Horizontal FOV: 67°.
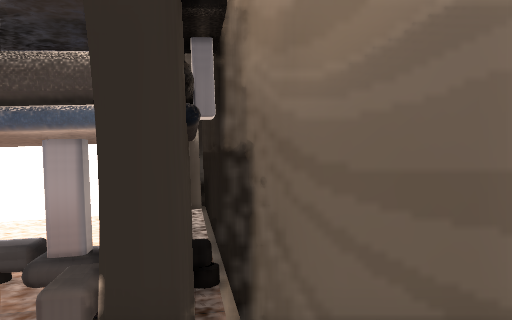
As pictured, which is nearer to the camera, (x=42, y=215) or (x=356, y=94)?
(x=356, y=94)

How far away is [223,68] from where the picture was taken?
1.01 m

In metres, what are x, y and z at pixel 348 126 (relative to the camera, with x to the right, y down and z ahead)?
(0.056, -0.020, 0.236)

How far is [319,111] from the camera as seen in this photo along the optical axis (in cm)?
28.7

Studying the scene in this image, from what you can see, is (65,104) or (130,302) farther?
(65,104)

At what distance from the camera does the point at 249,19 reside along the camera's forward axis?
22.75 inches

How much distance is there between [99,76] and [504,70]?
132 millimetres

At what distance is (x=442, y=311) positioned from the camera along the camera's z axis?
0.15 meters

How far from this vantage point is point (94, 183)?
266.2 cm

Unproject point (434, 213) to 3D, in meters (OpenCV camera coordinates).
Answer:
(0.072, 0.021, 0.156)

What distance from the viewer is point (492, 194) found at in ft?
0.41

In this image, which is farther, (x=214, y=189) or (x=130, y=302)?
(x=214, y=189)

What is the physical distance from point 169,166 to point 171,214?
0.01 metres

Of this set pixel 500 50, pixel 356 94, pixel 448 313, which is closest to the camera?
pixel 500 50

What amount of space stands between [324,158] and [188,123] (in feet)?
1.78

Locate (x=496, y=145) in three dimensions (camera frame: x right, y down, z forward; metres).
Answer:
(0.076, -0.005, 0.123)

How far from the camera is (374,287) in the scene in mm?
211

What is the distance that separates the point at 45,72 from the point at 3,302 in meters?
0.68

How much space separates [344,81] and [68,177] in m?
0.96

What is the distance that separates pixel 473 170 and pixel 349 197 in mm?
109

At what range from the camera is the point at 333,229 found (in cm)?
26.9

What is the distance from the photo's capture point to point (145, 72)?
1.65 inches

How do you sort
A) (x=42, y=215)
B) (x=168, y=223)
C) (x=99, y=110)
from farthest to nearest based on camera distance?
1. (x=42, y=215)
2. (x=168, y=223)
3. (x=99, y=110)
